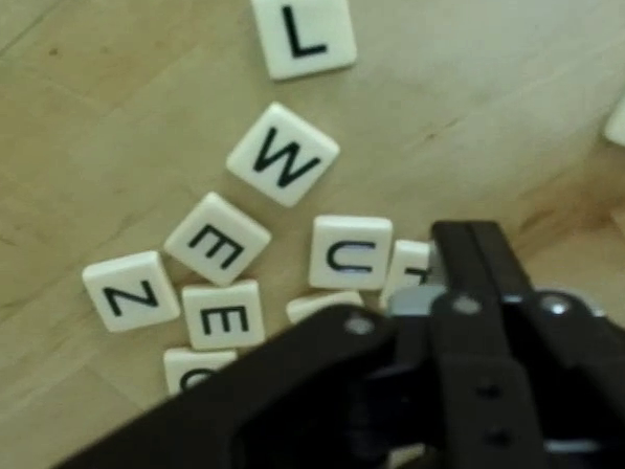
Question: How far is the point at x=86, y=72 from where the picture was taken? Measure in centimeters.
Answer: 16.1 cm

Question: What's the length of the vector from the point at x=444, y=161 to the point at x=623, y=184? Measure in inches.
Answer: 1.8 in

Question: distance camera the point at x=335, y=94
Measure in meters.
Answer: 0.167 m

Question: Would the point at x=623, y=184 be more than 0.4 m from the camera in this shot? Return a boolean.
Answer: false

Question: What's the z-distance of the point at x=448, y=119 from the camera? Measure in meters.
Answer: 0.171 m

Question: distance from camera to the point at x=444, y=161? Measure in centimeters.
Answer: 17.7 cm

